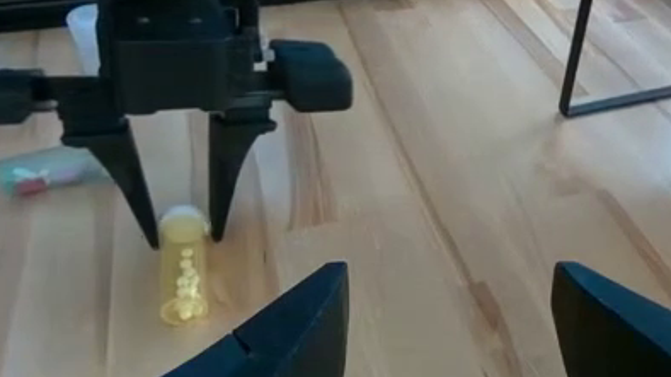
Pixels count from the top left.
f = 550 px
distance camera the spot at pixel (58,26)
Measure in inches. 20.1 in.
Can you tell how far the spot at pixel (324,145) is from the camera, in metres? 0.388 m.
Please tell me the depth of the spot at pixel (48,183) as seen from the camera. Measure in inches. 14.4 in.
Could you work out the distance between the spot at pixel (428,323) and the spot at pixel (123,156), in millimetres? 175 mm.
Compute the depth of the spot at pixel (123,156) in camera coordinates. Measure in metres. 0.289 m.
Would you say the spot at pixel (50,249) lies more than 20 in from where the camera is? No.
